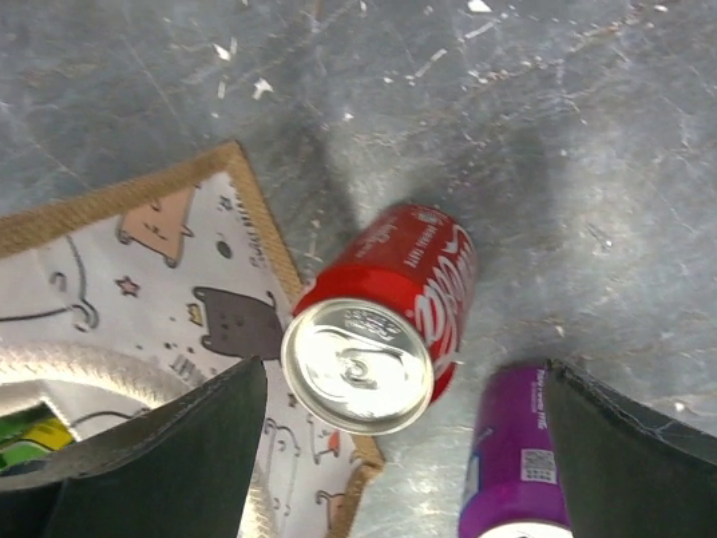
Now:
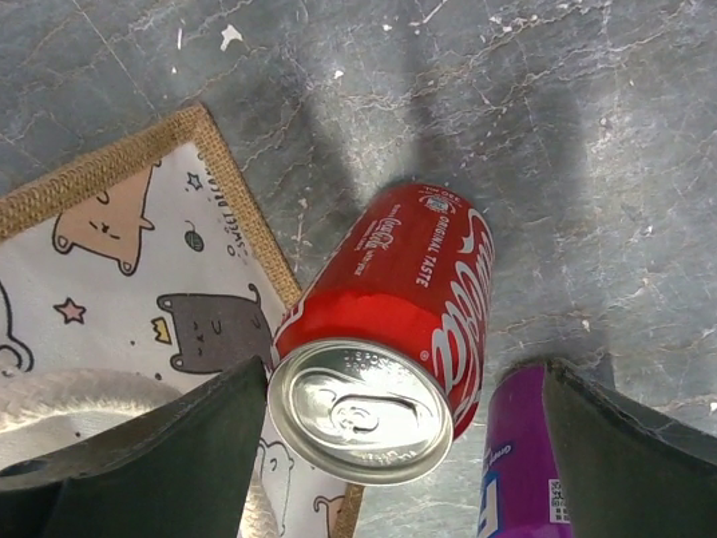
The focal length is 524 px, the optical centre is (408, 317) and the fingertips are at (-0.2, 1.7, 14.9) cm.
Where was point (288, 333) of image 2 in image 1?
[302, 301]
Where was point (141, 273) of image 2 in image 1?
[181, 268]
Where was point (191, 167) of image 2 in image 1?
[224, 192]
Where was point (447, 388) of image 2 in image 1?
[428, 341]
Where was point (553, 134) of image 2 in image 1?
[523, 164]
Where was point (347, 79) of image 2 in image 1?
[355, 121]
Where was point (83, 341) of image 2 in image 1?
[135, 311]
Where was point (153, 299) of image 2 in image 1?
[190, 288]
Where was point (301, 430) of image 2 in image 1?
[308, 385]
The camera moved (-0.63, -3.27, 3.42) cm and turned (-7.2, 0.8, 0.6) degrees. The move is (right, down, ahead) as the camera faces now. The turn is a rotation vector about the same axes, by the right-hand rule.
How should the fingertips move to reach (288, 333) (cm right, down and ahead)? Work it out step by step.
In image 1: (302, 301)
Lens distortion: small
Without the rotation = (302, 301) rotated by (7.2, -0.8, -0.6) degrees = (293, 236)
Disparity in y = 236 − 333 = -97 px
Pixels from centre = 236 − 317 = -81 px
Depth = (focal length × move down − pixels from centre × move ahead) / disparity = (524 × (-3.27) − (-81) × 3.42) / (-97) = (-1713.48 − (-277.02)) / (-97) = -1436.46 / (-97) = 14.8 cm
Right of the camera = (x − centre x) × depth / focal length = (288 − 408) × 14.8 / 524 = -3.4 cm
Down from the camera = (y − centre y) × depth / focal length = (333 − 317) × 14.8 / 524 = 0.5 cm
Offset = (right, down, depth) − fingertips = (-3.4, 0.5, 14.8) − (-0.2, 1.7, 14.9) = (-3.2, -1.2, -0.1) cm
Between the fingers? maybe
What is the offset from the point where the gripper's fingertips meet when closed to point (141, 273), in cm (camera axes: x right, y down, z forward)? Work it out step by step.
In image 1: (181, 268)
Lens distortion: small
Without the rotation = (181, 268) rotated by (7.2, -0.8, -0.6) degrees = (167, 202)
Disparity in y = 202 − 273 = -71 px
Pixels from centre = 202 − 317 = -115 px
Depth = (focal length × move down − pixels from centre × move ahead) / disparity = (524 × (-3.27) − (-115) × 3.42) / (-71) = (-1713.48 − (-393.3)) / (-71) = -1320.18 / (-71) = 18.6 cm
Right of the camera = (x − centre x) × depth / focal length = (141 − 408) × 18.6 / 524 = -9.5 cm
Down from the camera = (y − centre y) × depth / focal length = (273 − 317) × 18.6 / 524 = -1.6 cm
Offset = (right, down, depth) − fingertips = (-9.5, -1.6, 18.6) − (-0.2, 1.7, 14.9) = (-9.3, -3.3, 3.7) cm
Between the fingers? no
